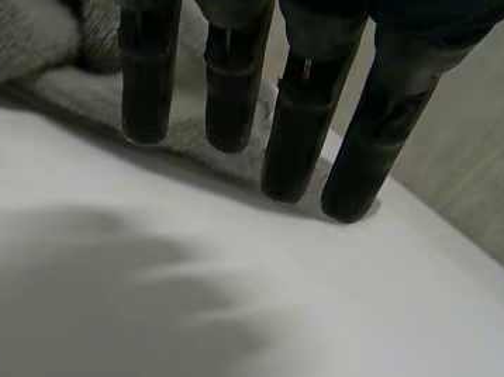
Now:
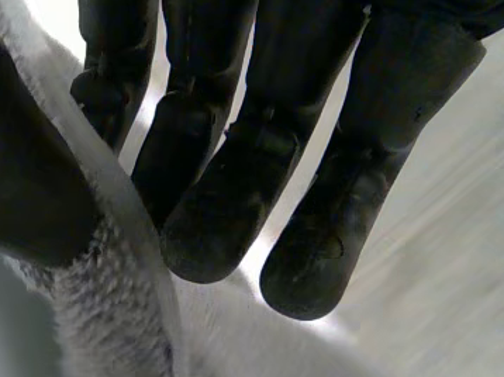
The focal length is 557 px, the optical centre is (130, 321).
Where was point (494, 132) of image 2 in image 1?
out of view
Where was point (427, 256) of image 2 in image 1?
out of view
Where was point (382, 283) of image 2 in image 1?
out of view
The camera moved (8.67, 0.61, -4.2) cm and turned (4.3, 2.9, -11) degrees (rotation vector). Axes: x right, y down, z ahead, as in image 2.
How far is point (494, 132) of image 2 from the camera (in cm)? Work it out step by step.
Same point in image 1: out of view, so can't triangulate
Depth by eye ≈ 54.4 cm
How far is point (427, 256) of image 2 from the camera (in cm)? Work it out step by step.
Same point in image 1: out of view, so can't triangulate
Depth by eye ≈ 57.7 cm
